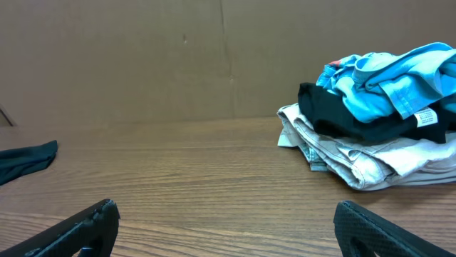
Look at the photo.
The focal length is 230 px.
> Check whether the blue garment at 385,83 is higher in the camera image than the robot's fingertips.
yes
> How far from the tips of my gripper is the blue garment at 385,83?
30.6 centimeters
